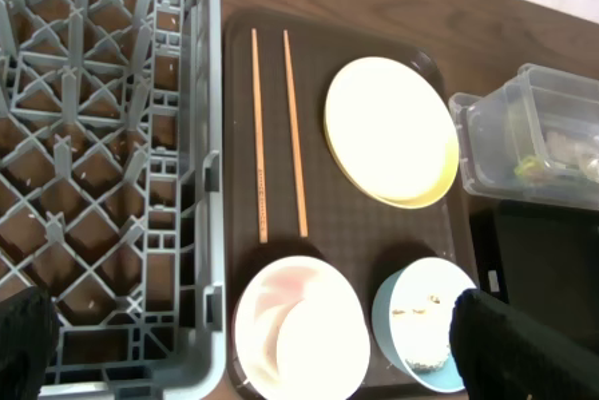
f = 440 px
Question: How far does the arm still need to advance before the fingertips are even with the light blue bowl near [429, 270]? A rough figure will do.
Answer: 11 inches or so.

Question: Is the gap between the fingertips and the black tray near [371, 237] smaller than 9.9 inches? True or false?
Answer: false

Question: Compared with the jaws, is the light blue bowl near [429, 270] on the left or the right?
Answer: The answer is right.

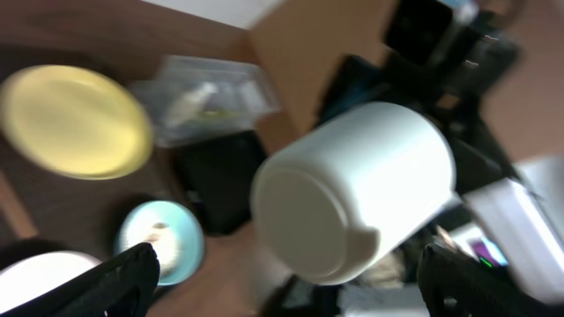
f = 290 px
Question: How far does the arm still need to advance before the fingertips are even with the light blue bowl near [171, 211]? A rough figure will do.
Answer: 12 inches or so.

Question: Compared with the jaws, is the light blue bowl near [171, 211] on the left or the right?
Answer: The answer is left.

